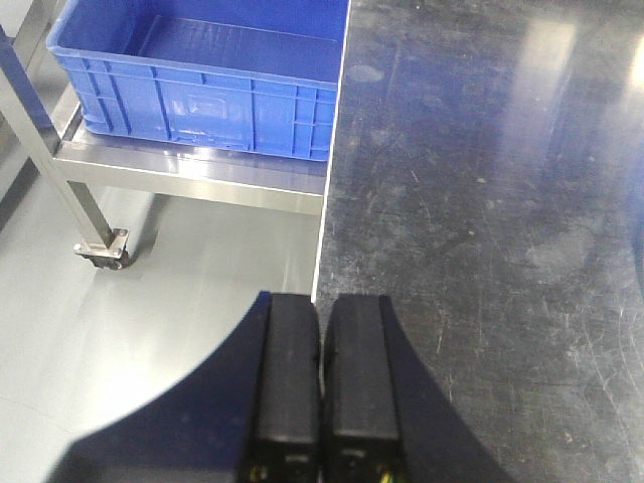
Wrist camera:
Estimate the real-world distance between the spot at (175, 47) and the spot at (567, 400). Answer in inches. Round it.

About 37 inches apart.

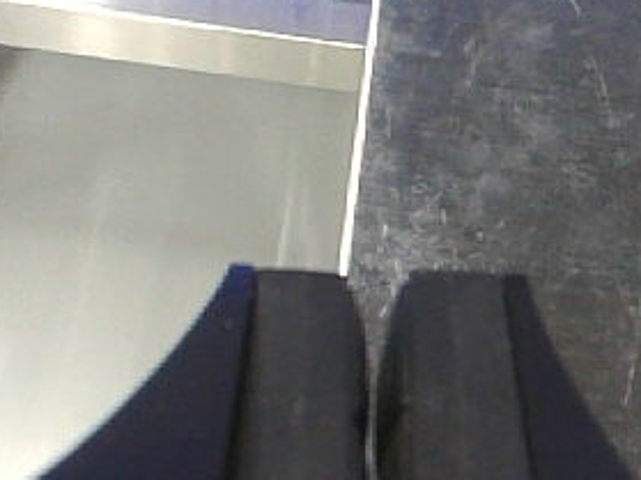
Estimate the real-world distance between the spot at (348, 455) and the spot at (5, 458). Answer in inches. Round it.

About 42 inches apart.

